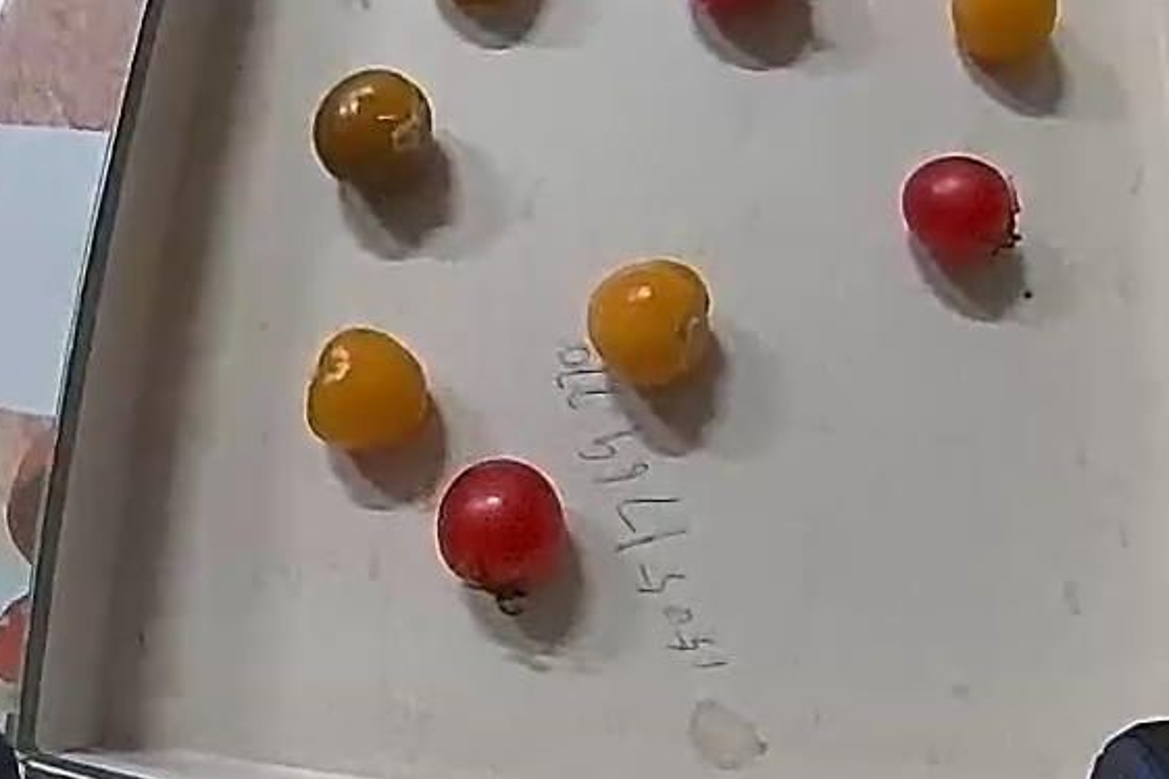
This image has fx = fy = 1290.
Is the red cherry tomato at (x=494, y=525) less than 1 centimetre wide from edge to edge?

nope

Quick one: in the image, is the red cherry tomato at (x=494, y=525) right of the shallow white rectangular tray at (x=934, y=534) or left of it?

left

